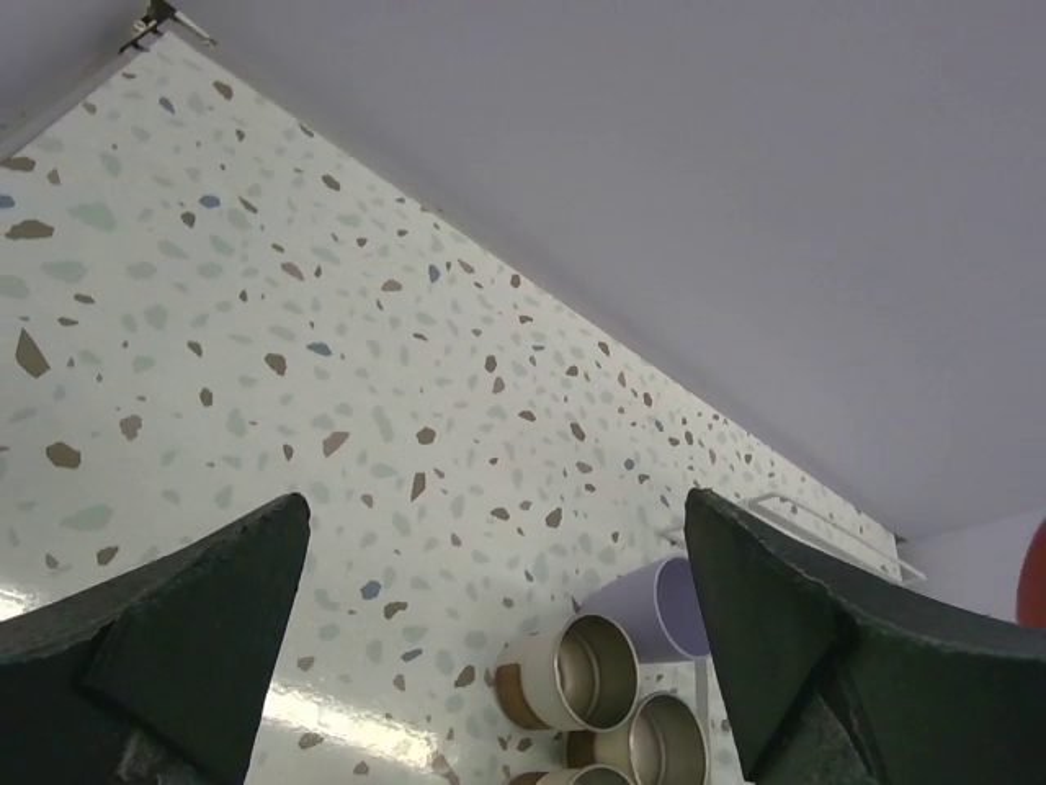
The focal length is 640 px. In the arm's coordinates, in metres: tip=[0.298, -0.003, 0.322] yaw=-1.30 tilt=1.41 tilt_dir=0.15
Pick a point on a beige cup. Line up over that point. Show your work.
Beige cup: pixel (576, 674)
Going straight down, the gripper lands at: (203, 662)
Gap right in the image: about 0.264 m
Gap up in the image: about 0.009 m
Image right, in the arm's axes = (cos(yaw), sin(yaw)) = (cos(-1.30), sin(-1.30)) = (0.267, -0.964)
Image up, in the arm's axes = (-sin(yaw), cos(yaw)) = (0.964, 0.267)
Move = gap right * image right + gap up * image up = 0.264 * (0.267, -0.964) + 0.009 * (0.964, 0.267) = (0.079, -0.252) m
New position = tip + move = (0.298, -0.003) + (0.079, -0.252) = (0.377, -0.255) m
Length of the move = sqrt(0.079^2 + (-0.252)^2) = 0.264 m
Lined up to begin with (within 0.02 m)? 0.264 >= 0.02, so no
